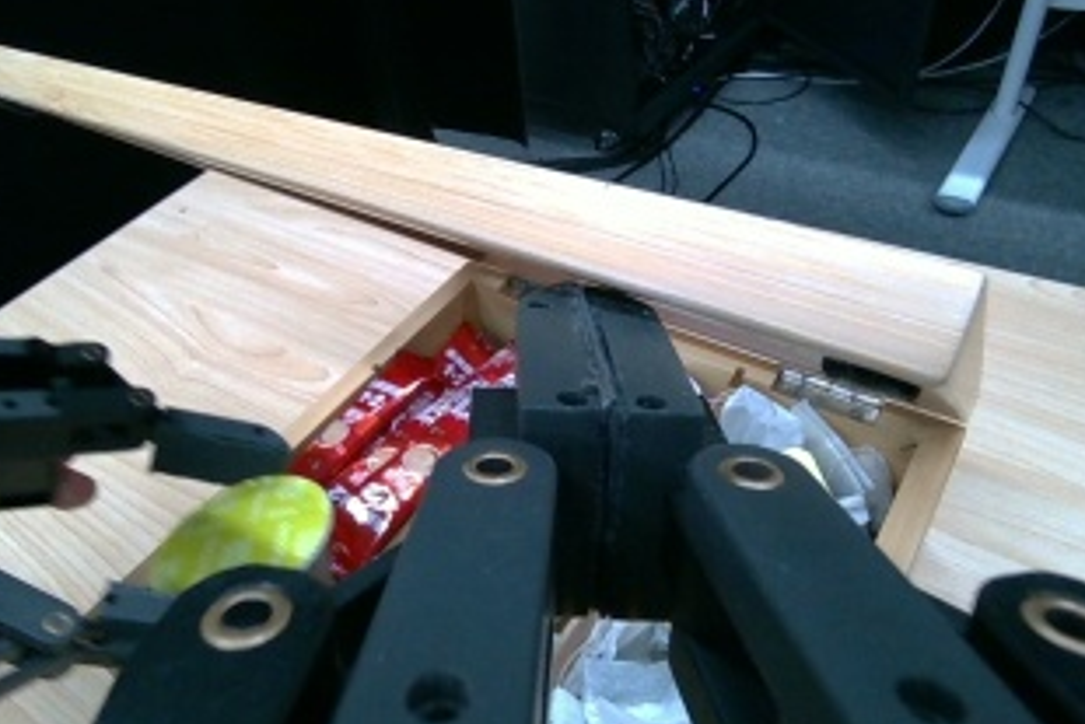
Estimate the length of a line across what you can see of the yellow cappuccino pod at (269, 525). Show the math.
Real span ≈ 5.0 cm
Edge pixels: (163, 544), (332, 515)
Span in pixels = sqrt((332 - 163)^2 + (544 - 515)^2) = 171 px
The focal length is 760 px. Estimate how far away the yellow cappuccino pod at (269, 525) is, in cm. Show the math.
Distance from the camera = focal length * real span / span in pixels = 760 * 5.0 / 171 = 22.2 cm
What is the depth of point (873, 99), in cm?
181.1
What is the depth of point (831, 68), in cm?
194.8
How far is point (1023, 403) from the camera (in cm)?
35.5
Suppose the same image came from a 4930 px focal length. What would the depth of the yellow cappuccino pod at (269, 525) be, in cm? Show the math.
Distance from the camera = focal length * real span / span in pixels = 4930 * 5.0 / 171 = 144.2 cm
